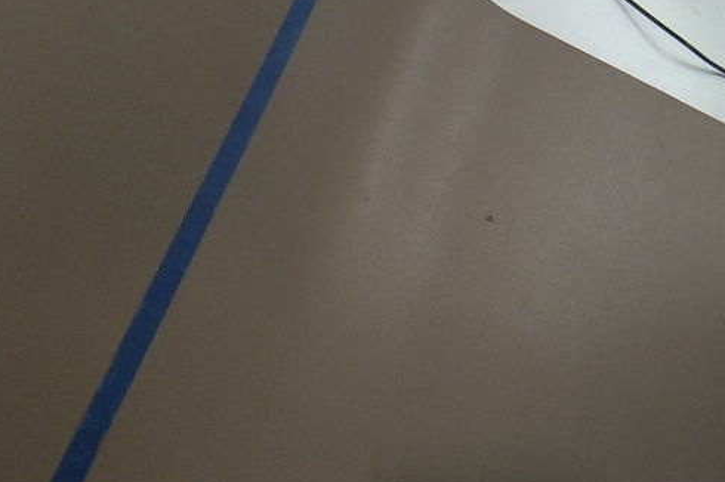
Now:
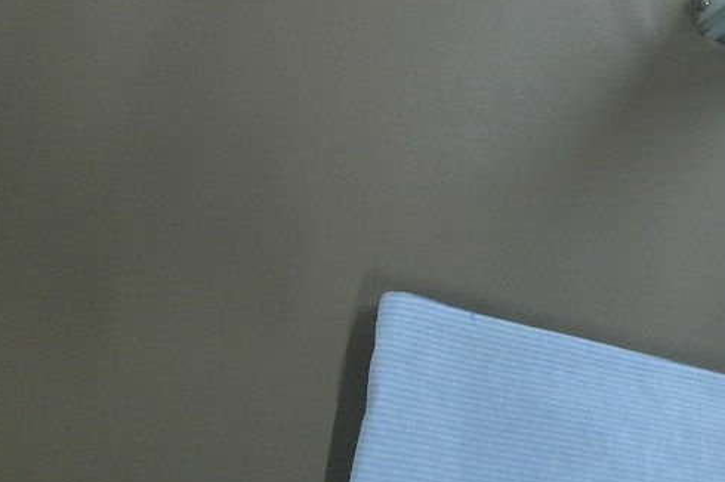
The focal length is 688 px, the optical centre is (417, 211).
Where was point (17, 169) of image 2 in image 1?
[298, 408]
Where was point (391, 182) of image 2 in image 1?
[613, 420]
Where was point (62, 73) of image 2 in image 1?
[337, 311]
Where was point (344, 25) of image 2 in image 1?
[573, 254]
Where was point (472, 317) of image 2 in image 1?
out of view
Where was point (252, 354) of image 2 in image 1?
out of view
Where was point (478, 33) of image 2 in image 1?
[694, 258]
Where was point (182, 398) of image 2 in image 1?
out of view
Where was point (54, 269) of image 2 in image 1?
out of view
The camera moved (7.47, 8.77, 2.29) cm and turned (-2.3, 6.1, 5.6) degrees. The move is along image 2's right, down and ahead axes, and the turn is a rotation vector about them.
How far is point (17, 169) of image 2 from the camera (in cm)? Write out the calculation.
Match in image 1: (298, 408)
Lens distortion: small
Without the rotation = (298, 408) rotated by (2.3, -6.1, -5.6) degrees = (242, 397)
Disparity in y = 397 - 169 = 228 px
Pixels from centre = 397 - 211 = 186 px
Depth = (focal length * move down - pixels from centre * move ahead) / disparity = (688 * 8.77 - 186 * 2.29) / 228 = (6033.76 - 425.94) / 228 = 5607.82 / 228 = 24.6 cm
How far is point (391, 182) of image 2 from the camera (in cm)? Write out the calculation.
Match in image 1: (613, 420)
Lens distortion: small
Without the rotation = (613, 420) rotated by (2.3, -6.1, -5.6) degrees = (552, 370)
Disparity in y = 370 - 182 = 188 px
Pixels from centre = 370 - 211 = 159 px
Depth = (focal length * move down - pixels from centre * move ahead) / disparity = (688 * 8.77 - 159 * 2.29) / 188 = (6033.76 - 364.11) / 188 = 5669.65 / 188 = 30.2 cm
